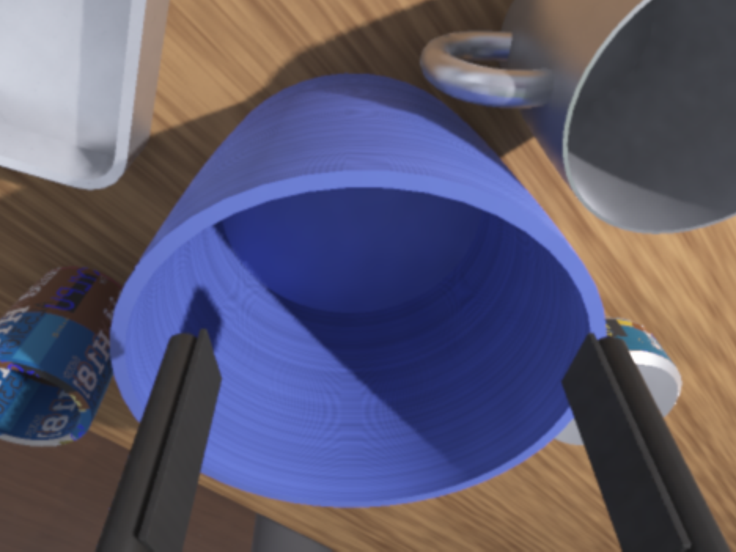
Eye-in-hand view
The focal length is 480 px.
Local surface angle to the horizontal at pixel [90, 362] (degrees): 88 degrees
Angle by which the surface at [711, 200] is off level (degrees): 89 degrees
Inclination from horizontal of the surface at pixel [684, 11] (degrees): 83 degrees
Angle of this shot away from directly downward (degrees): 39 degrees
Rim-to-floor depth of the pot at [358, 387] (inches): 4.1 in
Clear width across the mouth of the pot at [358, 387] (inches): 5.7 in
